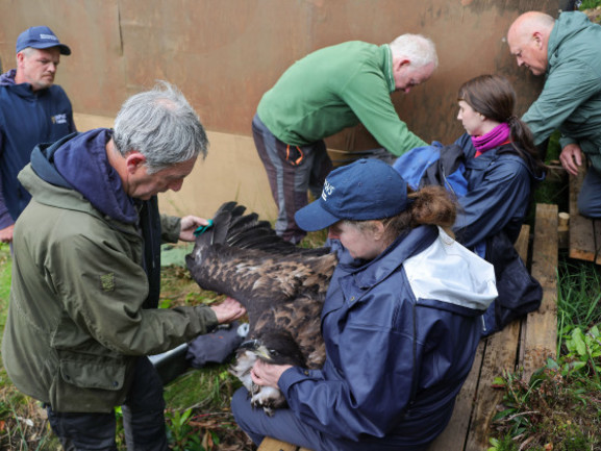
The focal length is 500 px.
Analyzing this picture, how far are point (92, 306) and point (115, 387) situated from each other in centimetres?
50

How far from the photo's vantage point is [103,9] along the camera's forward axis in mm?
5233

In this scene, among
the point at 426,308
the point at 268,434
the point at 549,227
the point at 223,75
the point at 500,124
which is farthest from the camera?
the point at 223,75

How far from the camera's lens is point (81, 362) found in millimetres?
2190

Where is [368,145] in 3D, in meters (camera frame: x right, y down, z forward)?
(0.62, -0.73, 4.59)

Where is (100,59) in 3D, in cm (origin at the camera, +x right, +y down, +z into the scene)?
(-220, -182, 547)

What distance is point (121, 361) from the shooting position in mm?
2259

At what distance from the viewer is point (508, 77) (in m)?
4.06

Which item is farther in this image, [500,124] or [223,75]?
[223,75]

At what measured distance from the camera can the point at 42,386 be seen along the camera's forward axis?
2256 millimetres

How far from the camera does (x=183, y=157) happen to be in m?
2.00

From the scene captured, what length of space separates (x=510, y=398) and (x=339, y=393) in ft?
3.58

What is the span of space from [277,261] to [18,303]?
1.28 meters

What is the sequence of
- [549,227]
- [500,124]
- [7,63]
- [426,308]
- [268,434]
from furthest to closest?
[7,63] → [549,227] → [500,124] → [268,434] → [426,308]

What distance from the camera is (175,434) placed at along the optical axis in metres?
3.15

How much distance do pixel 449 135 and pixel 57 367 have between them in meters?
3.51

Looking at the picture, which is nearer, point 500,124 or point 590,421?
point 590,421

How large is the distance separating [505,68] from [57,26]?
4695mm

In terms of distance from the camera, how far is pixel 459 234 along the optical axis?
112 inches

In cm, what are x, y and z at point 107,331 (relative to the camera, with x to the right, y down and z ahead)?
(-78, 43, 200)

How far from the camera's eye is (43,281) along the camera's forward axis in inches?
79.9

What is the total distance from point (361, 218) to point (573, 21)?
260 centimetres
